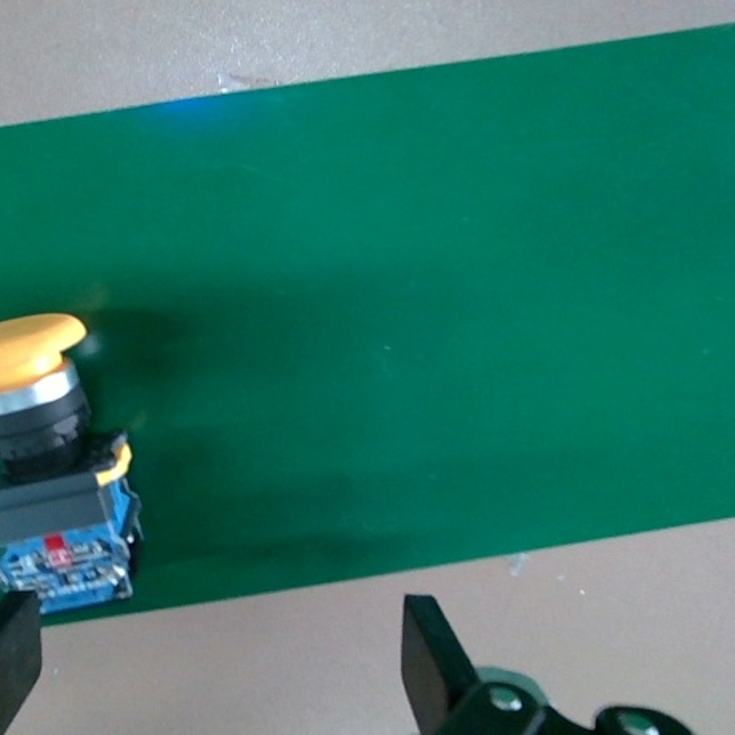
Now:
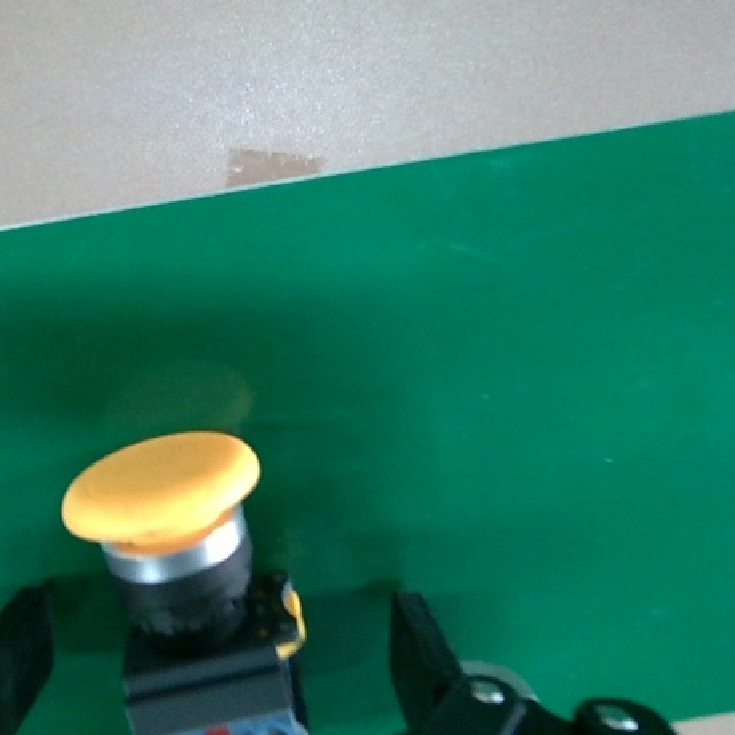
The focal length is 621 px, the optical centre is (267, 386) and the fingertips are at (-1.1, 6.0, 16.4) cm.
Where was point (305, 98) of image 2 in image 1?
[286, 31]
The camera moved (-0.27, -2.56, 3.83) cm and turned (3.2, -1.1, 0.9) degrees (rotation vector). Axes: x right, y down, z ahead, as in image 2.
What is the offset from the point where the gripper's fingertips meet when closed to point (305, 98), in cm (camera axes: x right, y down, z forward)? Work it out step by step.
In image 1: (286, 31)
Lens distortion: small, but there's too little parallax to triangulate reliably
Estimated depth ≈ 18.5 cm
Right of the camera = (x - centre x) · depth / focal length = (305 - 267) · 18.5 / 621 = 1.1 cm
Down from the camera = (y - centre y) · depth / focal length = (98 - 386) · 18.5 / 621 = -8.6 cm
From the fingertips = (right, down, depth) - fingertips = (1.1, -8.6, 18.5) - (-1.1, 6.0, 16.4) = (2.2, -14.6, 2.1) cm
Between the fingers? no
